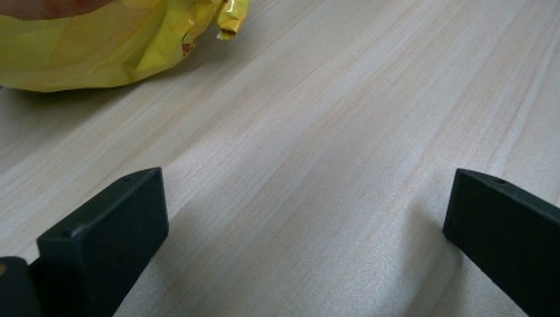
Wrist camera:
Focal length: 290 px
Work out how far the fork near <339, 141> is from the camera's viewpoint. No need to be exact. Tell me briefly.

I don't see any fork in this image.

